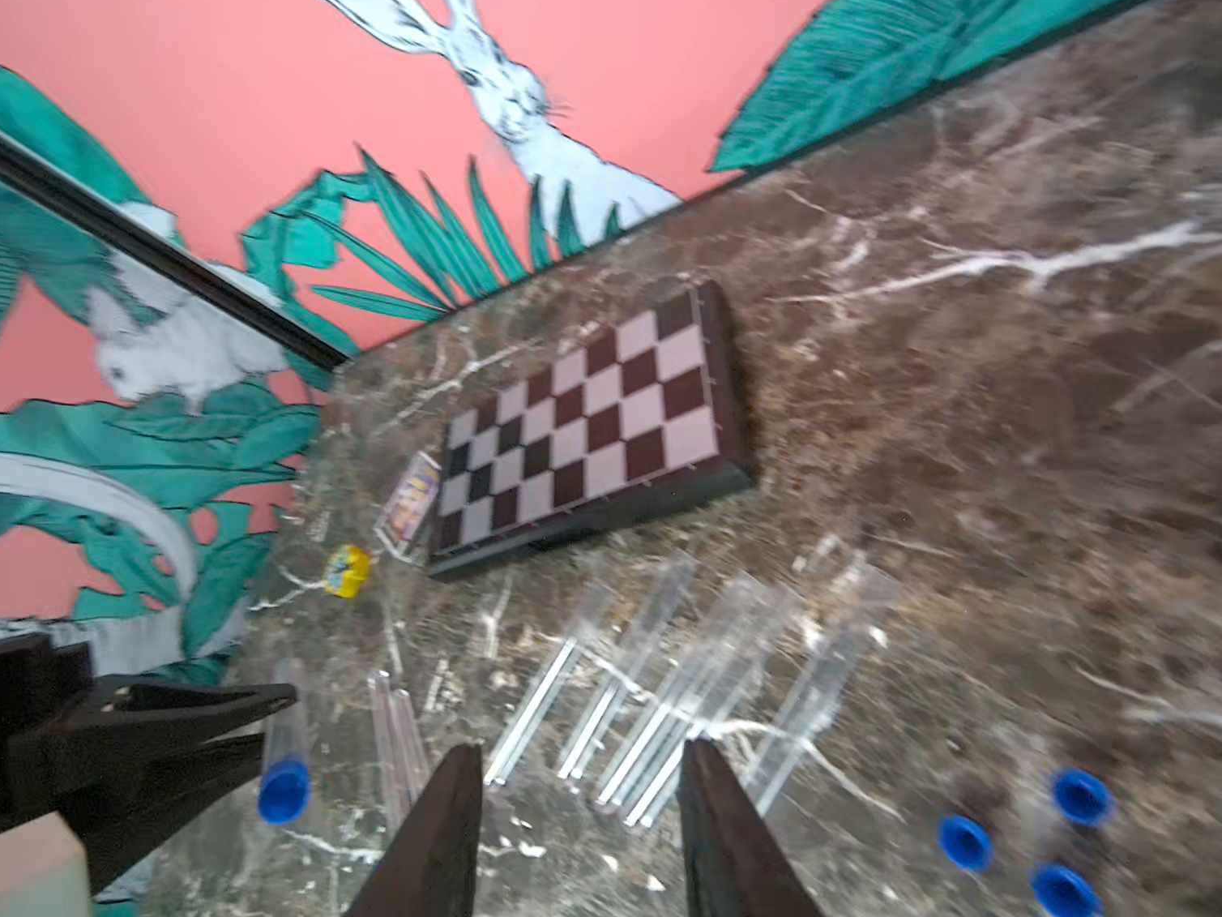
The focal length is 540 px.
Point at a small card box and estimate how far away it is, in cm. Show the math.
Position in the image: (410, 496)
Endpoints: (387, 546), (432, 459)
Size in the image = sqrt((432 - 387)^2 + (546 - 459)^2) = 98 px
Real size: about 9.0 cm
Depth = focal length * real size / size in the image = 540 * 9.0 / 98 = 49.6 cm
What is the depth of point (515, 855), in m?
0.337
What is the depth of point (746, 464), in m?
0.320
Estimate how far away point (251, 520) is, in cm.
77.6
